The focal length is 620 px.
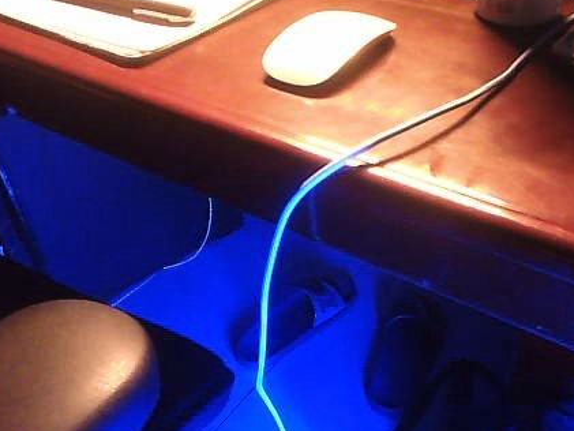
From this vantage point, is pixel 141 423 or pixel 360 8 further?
pixel 360 8

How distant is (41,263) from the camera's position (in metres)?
1.134

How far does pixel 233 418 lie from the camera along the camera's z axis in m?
1.052

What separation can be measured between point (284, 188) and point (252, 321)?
0.883 meters

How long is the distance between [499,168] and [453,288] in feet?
0.222

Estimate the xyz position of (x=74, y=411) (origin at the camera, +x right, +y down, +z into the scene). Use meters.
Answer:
(-0.096, 0.089, 0.285)

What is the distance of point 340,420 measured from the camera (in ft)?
3.406

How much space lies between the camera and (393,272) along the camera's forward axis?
1.111 ft

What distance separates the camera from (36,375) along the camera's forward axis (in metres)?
0.298

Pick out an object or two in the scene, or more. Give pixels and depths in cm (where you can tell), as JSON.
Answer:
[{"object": "glowing cable", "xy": [270, 265]}, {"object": "mouse", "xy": [327, 47], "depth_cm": 41.9}]

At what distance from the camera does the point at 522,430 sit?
67.0cm

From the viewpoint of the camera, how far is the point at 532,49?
42.0cm

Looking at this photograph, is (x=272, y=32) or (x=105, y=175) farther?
(x=105, y=175)

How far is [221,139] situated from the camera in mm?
374

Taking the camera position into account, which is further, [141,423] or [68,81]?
[68,81]

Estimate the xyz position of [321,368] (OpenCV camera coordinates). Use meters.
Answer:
(0.062, 0.281, 1.124)

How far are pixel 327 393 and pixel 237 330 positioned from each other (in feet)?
0.730

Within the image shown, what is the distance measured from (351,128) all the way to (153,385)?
177 mm
